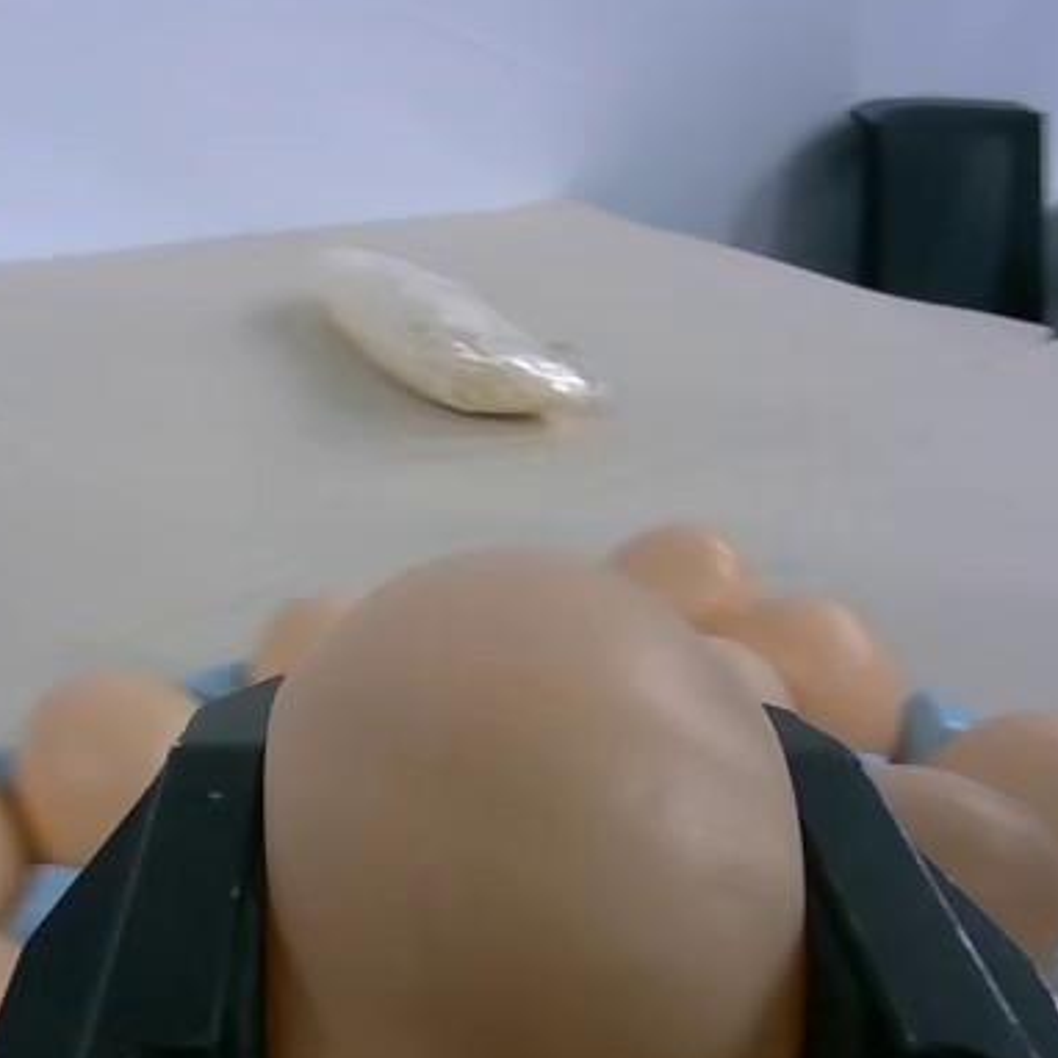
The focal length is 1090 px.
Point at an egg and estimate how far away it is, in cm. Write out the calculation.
Location: (533, 837)
Opposite edges: (269, 911), (801, 899)
Size in the image = √((801 - 269)² + (911 - 899)²) = 532 px
True size ≈ 3.3 cm
Depth = focal length · true size / size in the image = 1090 · 3.3 / 532 = 6.8 cm
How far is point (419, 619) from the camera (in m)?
0.072
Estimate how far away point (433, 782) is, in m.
0.065
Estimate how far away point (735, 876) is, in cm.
6.5
